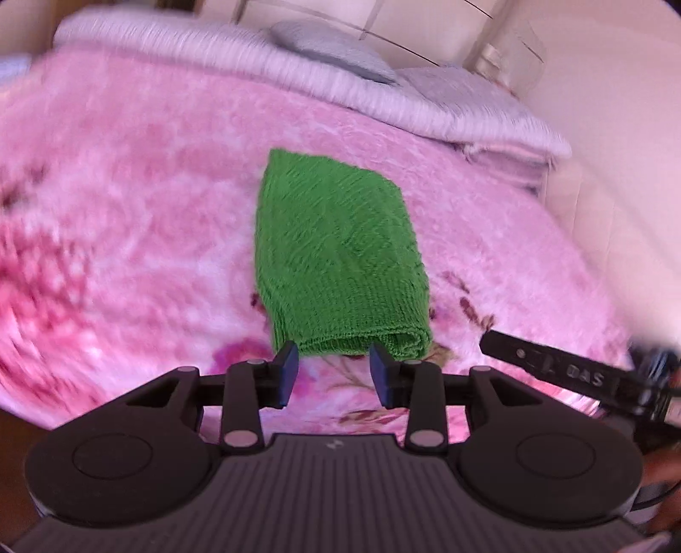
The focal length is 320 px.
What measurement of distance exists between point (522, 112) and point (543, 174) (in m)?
0.268

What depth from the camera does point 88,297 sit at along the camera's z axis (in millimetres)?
216

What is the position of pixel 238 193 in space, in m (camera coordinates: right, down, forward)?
(-0.127, -0.105, 0.391)

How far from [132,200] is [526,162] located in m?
1.233

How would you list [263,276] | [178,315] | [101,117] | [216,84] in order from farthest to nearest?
[216,84] → [101,117] → [263,276] → [178,315]

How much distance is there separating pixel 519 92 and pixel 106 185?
193.5 cm

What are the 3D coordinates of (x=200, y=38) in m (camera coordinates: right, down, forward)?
(-0.385, -0.667, 0.661)

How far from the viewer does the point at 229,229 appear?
13.45 inches

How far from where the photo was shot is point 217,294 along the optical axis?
0.280 meters

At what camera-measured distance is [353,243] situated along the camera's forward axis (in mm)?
332

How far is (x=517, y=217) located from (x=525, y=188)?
36.5 cm

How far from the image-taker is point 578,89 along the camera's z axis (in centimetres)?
104.6

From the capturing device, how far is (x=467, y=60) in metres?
1.638

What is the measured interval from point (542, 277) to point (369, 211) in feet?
1.632

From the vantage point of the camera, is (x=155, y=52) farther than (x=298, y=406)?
Yes

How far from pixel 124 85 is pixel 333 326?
0.719m

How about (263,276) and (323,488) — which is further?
(263,276)

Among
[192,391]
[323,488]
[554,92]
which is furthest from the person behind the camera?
[554,92]

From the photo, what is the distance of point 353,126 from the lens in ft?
2.516

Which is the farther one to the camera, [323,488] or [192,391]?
[192,391]

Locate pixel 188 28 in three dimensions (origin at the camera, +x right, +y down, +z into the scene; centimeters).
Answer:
(-44.1, -73.6, 66.7)

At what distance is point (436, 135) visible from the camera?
915 mm

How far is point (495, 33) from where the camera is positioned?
1.475m
